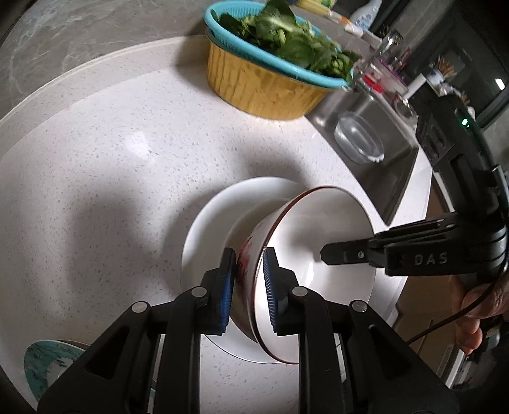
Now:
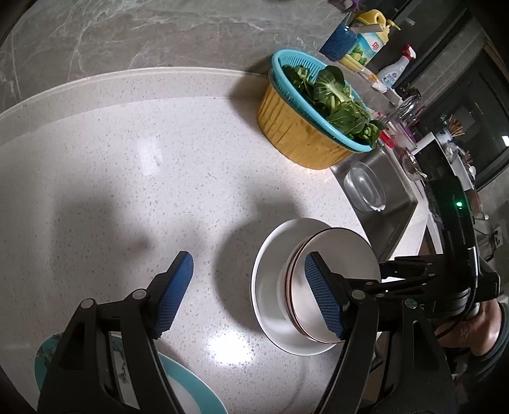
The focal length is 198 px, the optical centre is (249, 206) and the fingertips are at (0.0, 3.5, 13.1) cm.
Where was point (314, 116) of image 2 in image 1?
[261, 56]
